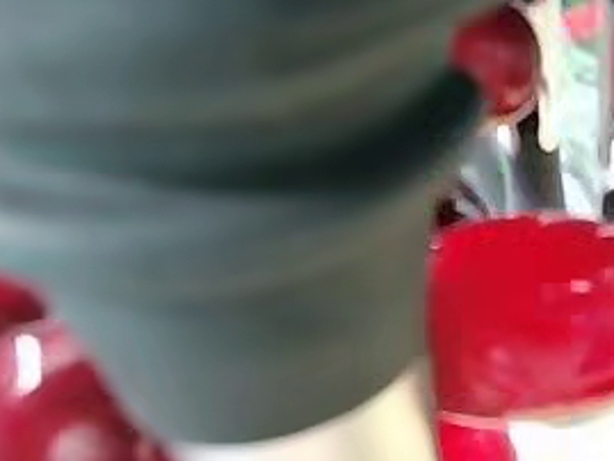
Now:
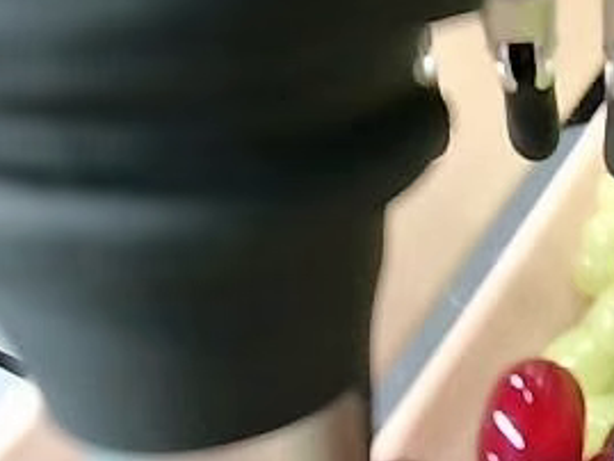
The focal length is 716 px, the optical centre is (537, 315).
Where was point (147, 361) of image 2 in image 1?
on the gripper
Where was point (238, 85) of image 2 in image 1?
on the gripper
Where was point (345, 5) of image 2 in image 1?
on the gripper
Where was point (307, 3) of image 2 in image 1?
on the gripper
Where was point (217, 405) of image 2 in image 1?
on the gripper
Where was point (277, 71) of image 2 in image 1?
on the gripper
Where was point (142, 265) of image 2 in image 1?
on the gripper
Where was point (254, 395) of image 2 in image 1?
on the gripper
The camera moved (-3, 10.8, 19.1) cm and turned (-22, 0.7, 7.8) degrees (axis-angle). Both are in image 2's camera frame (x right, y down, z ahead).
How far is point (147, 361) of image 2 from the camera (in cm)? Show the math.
Match in image 1: it moves with the camera, so can't triangulate
Depth ≈ 6.3 cm
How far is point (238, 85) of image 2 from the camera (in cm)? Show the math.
Match in image 1: it moves with the camera, so can't triangulate
Depth ≈ 5.3 cm
